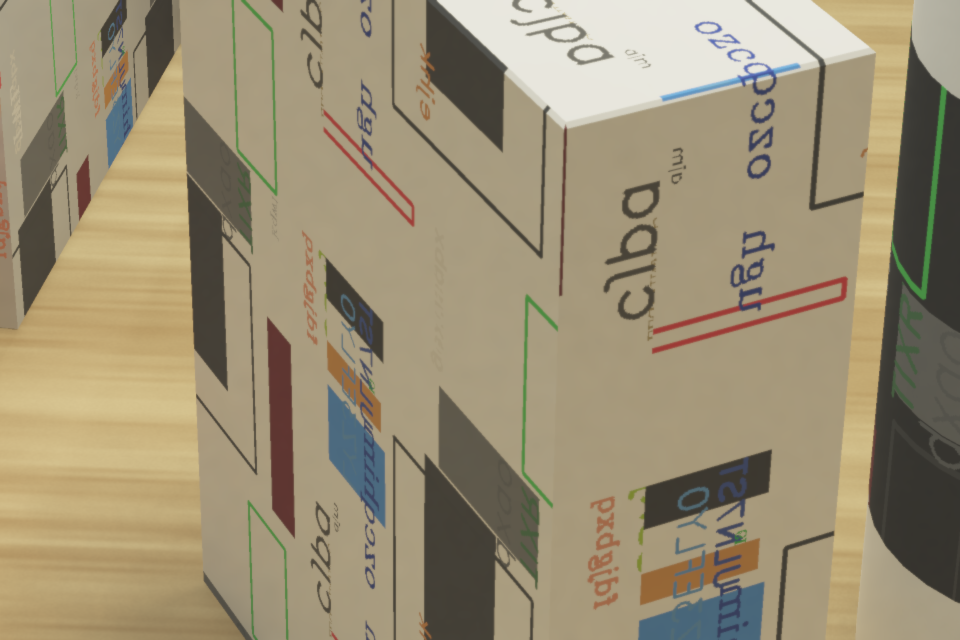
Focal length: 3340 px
<question>I need to know which of the spot at pixel (660, 463) and the spot at pixel (299, 412) is farther from the camera.</question>
<answer>spot at pixel (299, 412)</answer>
<question>Where along the depth axis is the spot at pixel (22, 442), counting from the camera? [inches] A rough figure will do. Number only.</question>
<answer>32</answer>
<question>If I'm looking through this camera, how far away is the spot at pixel (573, 608)? [inches] A rough figure will do. Number only.</question>
<answer>23</answer>
<question>If you measured straight from the spot at pixel (79, 341) to the spot at pixel (660, 463) with a ruler, what would you get? [inches] A rough figure will do. Number only.</question>
<answer>12</answer>
<question>how far between the spot at pixel (468, 391) and the spot at pixel (299, 412)
[inches] A rough figure will do. Number only.</question>
<answer>4</answer>
<question>how far away is the spot at pixel (79, 341) from the camera in this shot
[inches] A rough figure will do. Number only.</question>
<answer>34</answer>
